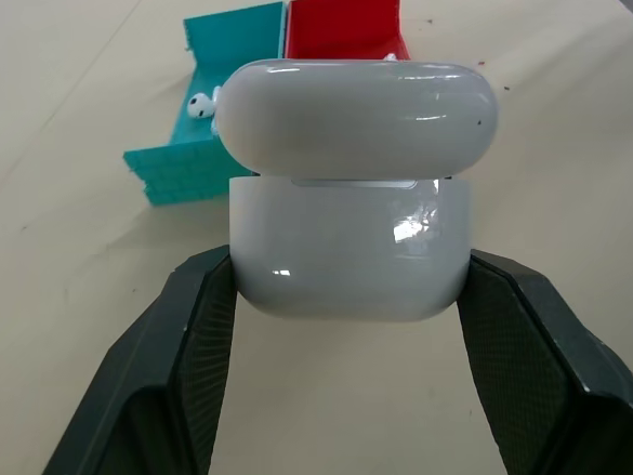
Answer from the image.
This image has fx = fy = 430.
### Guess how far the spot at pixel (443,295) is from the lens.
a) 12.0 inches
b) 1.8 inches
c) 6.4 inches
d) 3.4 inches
d) 3.4 inches

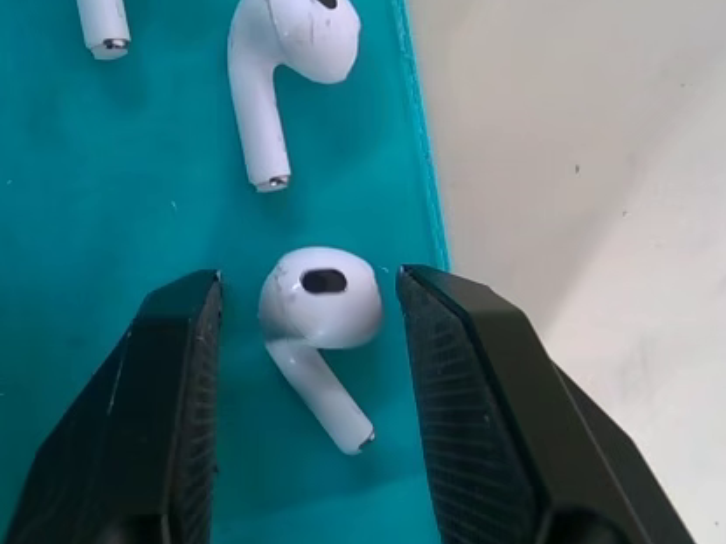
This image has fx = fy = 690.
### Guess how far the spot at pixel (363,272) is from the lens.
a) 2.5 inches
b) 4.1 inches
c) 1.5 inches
b) 4.1 inches

